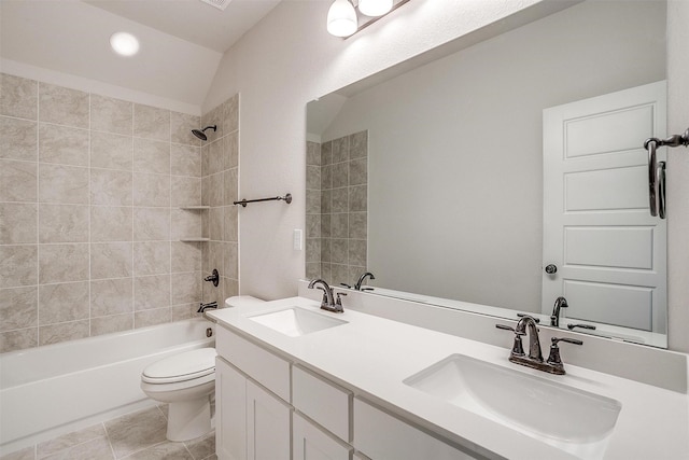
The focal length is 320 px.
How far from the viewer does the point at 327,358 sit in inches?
37.2

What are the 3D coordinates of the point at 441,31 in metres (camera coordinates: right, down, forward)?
(0.37, -0.76, 1.22)

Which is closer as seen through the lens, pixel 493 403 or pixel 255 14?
pixel 493 403

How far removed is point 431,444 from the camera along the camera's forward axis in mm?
655

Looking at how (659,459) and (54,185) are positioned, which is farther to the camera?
(54,185)

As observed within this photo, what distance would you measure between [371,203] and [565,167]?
784 millimetres

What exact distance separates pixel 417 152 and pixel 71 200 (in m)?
2.59

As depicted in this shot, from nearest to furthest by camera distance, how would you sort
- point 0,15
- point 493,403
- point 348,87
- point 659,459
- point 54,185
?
1. point 659,459
2. point 493,403
3. point 348,87
4. point 0,15
5. point 54,185

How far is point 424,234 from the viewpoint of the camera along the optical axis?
1301mm

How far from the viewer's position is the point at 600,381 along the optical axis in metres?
0.79

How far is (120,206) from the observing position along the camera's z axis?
8.54 ft

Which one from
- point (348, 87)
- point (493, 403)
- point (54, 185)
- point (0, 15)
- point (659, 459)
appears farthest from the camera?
point (54, 185)

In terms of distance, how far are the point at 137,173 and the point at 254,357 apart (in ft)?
7.40

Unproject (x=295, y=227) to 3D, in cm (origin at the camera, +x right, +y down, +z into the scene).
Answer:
(-29, -1, 191)

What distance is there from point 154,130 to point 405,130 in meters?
2.40

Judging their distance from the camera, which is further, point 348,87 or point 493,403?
point 348,87

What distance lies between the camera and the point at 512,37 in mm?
1055

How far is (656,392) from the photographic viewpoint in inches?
29.2

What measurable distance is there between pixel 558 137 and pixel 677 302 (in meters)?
0.52

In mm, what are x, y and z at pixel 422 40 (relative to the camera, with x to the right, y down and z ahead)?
(315, -764, 1283)

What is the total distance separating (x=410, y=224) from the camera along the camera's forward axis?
135cm

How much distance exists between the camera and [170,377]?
5.82ft

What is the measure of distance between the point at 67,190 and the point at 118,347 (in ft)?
4.13
